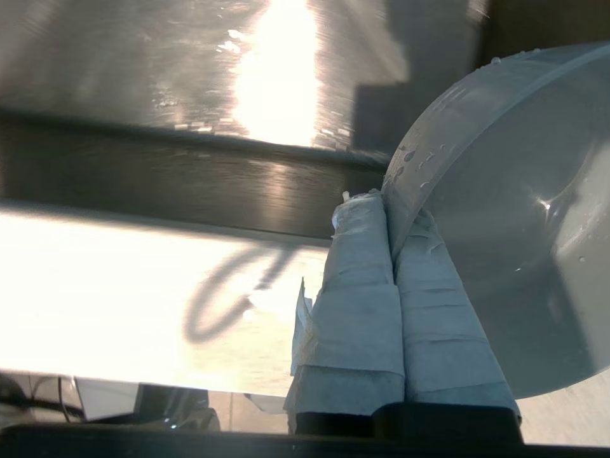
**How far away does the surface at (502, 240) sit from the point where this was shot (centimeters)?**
approximately 18.9 centimeters

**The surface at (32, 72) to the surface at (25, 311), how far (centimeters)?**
approximately 28.7 centimeters

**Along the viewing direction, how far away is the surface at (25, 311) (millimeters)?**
approximately 251 millimeters

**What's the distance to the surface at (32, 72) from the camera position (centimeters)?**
approximately 42.9 centimeters

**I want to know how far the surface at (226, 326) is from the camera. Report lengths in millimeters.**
approximately 246 millimeters

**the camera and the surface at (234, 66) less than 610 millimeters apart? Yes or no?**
yes

